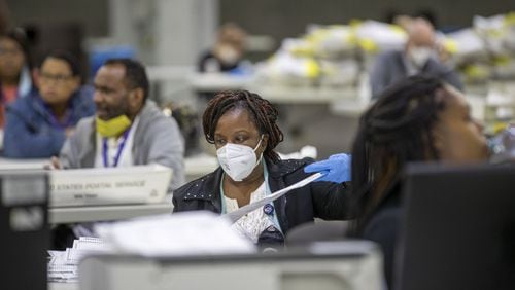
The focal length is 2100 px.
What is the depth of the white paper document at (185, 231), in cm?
359.8
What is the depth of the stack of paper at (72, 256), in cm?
546.1
